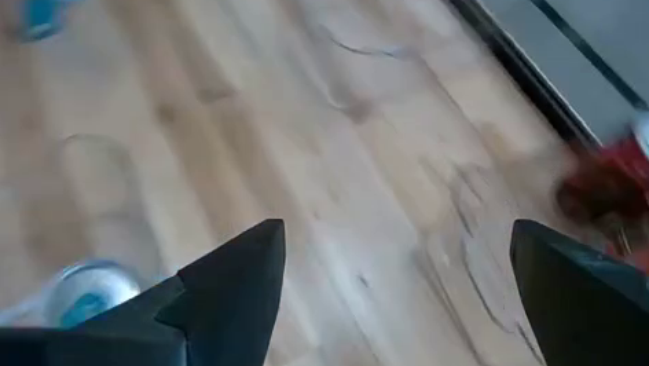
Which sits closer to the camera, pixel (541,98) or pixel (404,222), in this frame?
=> Pixel (404,222)
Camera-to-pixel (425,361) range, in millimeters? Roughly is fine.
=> 384 mm
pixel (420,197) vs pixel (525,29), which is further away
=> Pixel (525,29)
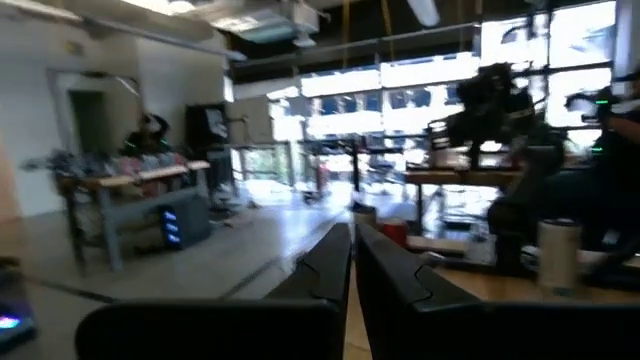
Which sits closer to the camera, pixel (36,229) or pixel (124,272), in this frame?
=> Pixel (124,272)
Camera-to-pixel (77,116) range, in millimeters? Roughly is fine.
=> 4279 mm
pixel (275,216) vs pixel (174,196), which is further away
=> Pixel (275,216)
